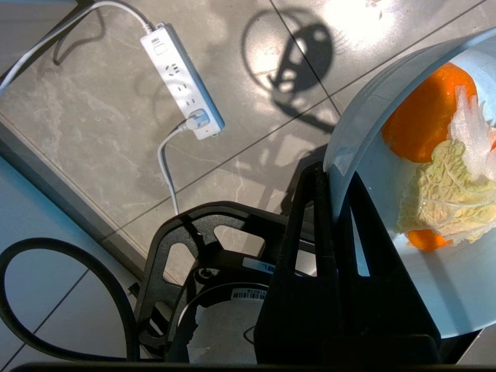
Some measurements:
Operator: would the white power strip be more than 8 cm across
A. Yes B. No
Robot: B
